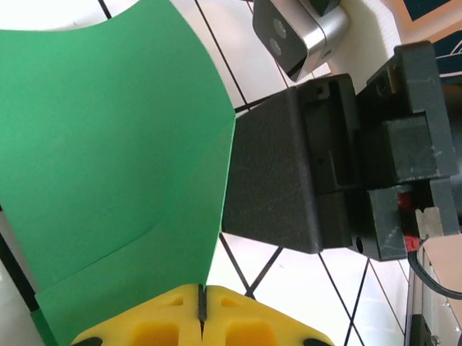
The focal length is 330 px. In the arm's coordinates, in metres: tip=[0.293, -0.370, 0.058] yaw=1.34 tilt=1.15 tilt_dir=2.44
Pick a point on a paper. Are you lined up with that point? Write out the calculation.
Paper: at (101, 141)
Spot straight below the gripper: (110, 314)
Gap right in the picture ≈ -0.022 m
Gap up in the picture ≈ 0.065 m
Picture right, in the arm's axes = (cos(yaw), sin(yaw)) = (cos(1.34), sin(1.34)) = (0.229, 0.973)
Picture up, in the arm's axes = (-sin(yaw), cos(yaw)) = (-0.973, 0.229)
Move = gap right · picture right + gap up · picture up = -0.022 · (0.229, 0.973) + 0.065 · (-0.973, 0.229) = (-0.068, -0.007) m
Goal = tip + move = (0.293, -0.370) + (-0.068, -0.007) = (0.225, -0.377) m
Length of the move = √((-0.068)² + (-0.007)²) = 0.068 m
Lined up (within 0.02 m)? 0.068 ≥ 0.02, so no
